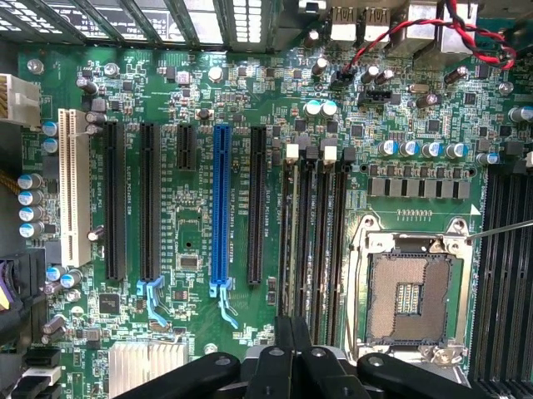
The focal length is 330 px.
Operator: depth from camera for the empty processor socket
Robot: 20.5 cm
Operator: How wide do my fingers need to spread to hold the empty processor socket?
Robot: 5.0 cm
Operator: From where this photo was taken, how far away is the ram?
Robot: 19.9 cm
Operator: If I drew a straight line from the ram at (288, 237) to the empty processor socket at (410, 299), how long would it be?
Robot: 8.8 cm
